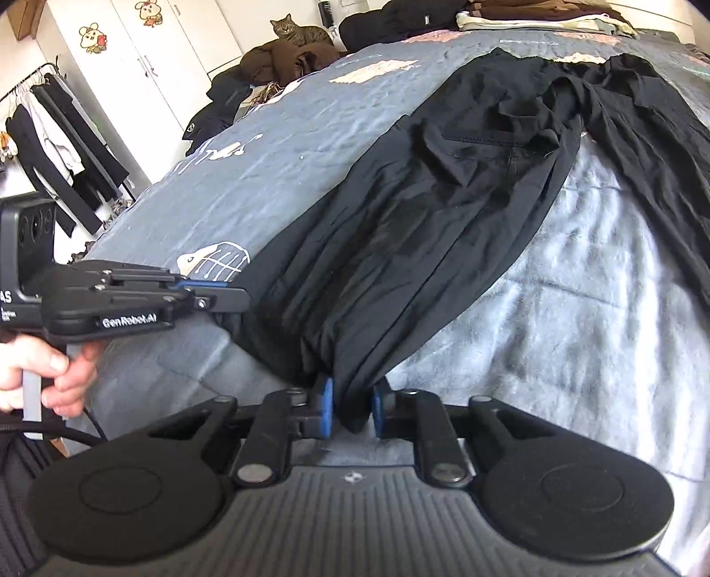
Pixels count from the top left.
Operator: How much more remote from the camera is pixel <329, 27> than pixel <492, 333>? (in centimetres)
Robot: 126.2 cm
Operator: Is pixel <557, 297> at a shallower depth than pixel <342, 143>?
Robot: yes
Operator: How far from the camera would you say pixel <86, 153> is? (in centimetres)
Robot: 120.1 cm
